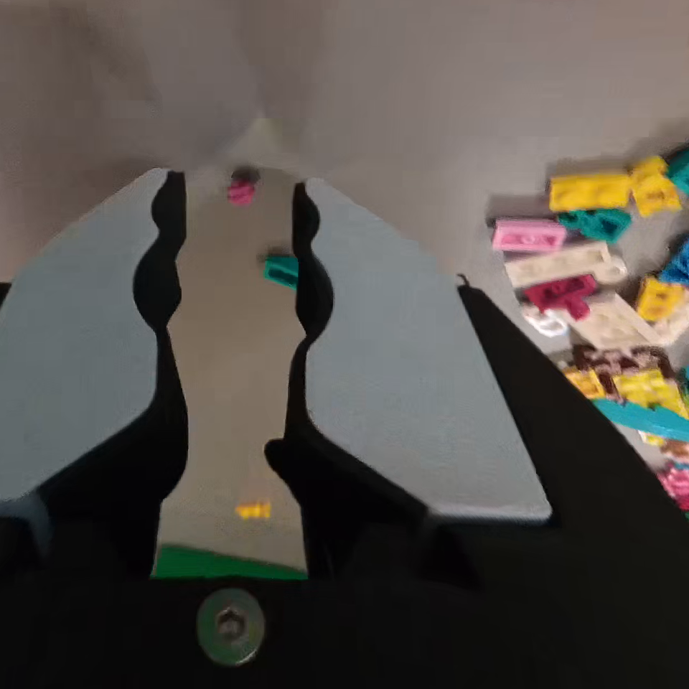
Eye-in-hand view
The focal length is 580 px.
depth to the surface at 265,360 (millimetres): 225
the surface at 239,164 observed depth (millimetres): 144
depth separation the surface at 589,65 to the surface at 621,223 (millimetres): 29
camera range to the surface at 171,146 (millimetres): 139
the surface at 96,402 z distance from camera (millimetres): 71
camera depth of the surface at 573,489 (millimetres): 75
